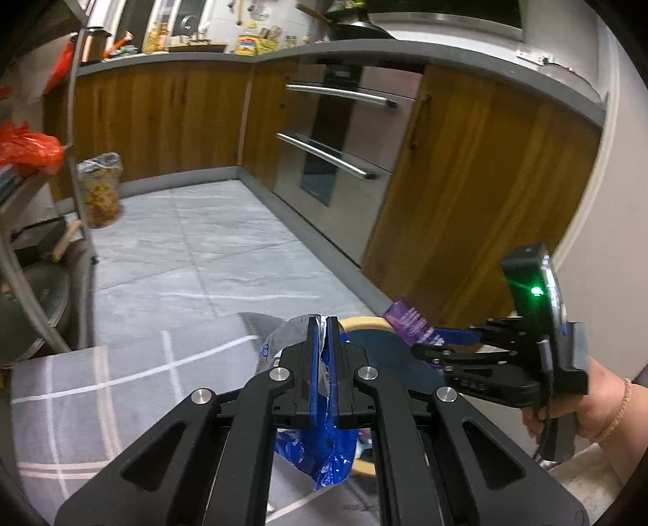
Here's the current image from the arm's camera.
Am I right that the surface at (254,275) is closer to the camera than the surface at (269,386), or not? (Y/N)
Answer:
N
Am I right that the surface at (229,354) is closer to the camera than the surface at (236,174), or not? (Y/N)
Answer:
Y
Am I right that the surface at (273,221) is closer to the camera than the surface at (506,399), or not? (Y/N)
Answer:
N
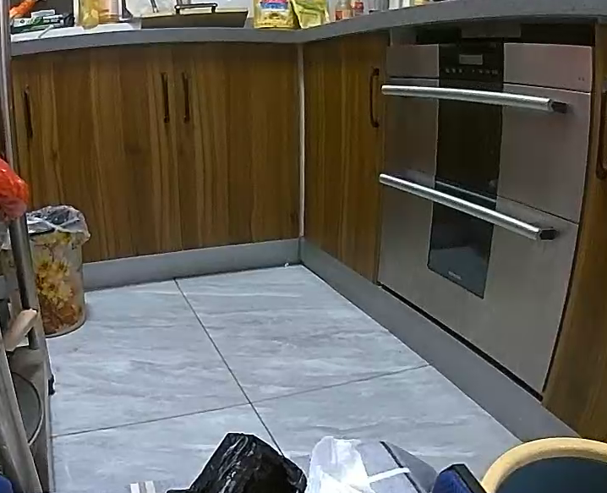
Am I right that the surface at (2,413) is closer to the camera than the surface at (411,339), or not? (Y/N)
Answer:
Y
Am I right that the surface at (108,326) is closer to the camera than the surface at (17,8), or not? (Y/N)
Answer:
Y
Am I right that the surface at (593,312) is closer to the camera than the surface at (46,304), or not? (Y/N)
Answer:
Y
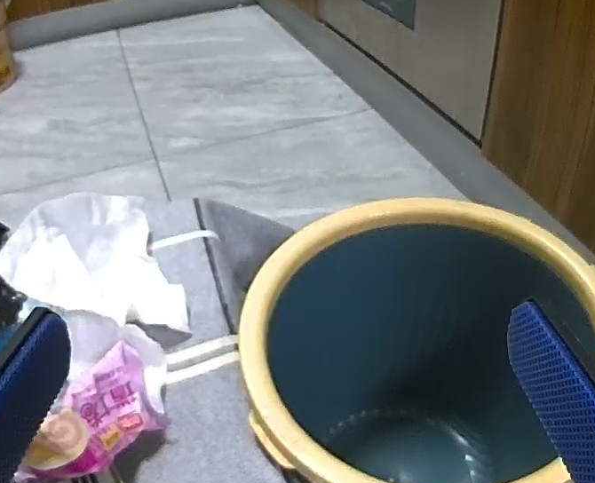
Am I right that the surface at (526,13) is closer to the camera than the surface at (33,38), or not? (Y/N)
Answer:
Y
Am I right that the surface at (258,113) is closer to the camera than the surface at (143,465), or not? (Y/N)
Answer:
N
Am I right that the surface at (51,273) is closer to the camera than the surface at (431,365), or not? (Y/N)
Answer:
Y
